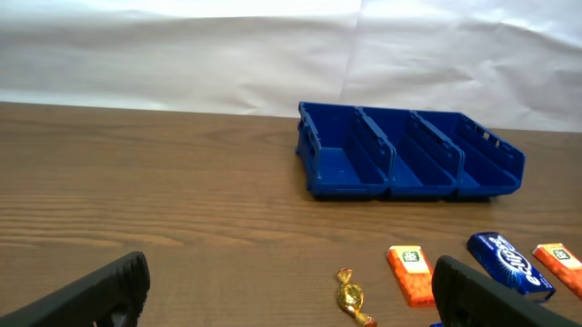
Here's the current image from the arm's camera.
If you stood in front of the camera, facing it, which way, right or left, would you turn your head to look straight at the blue-wrapped candy bar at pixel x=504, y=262? -> left
If only the right half of the picture were kept, would the blue-wrapped candy bar be cropped out? -> no
